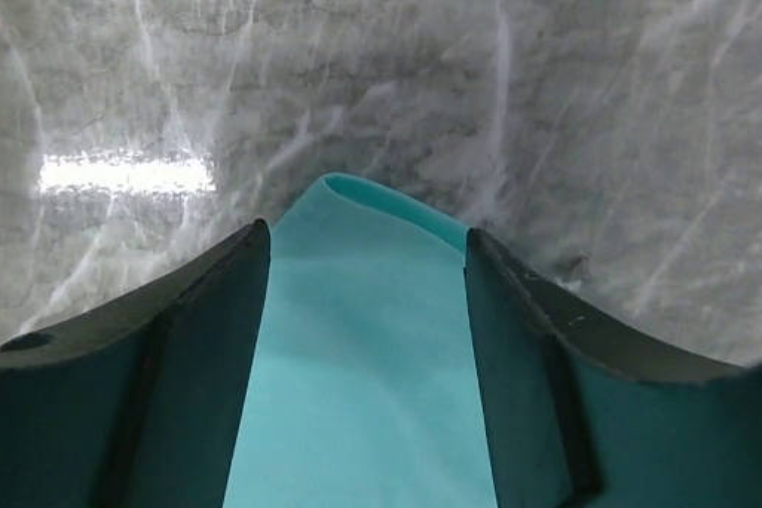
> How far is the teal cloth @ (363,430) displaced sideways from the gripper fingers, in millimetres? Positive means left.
2
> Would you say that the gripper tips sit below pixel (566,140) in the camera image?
yes
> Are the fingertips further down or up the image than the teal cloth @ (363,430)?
up
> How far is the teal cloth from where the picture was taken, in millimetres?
196
